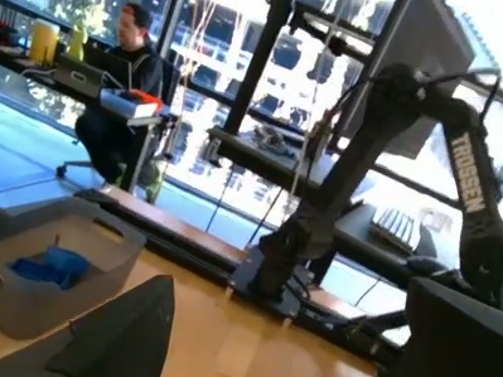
Approach-axis distance from fingertips to the grey bin at column 24, row 305, please. No need to be exact. Tell me briefly.
It's 27 cm.
To get the tool pointing straight at the grey bin at column 24, row 305, which way do I go and by how much? No need to be exact. Use a full sentence.
Move 24 cm to the left and 16 cm down to align with the grey bin at column 24, row 305.
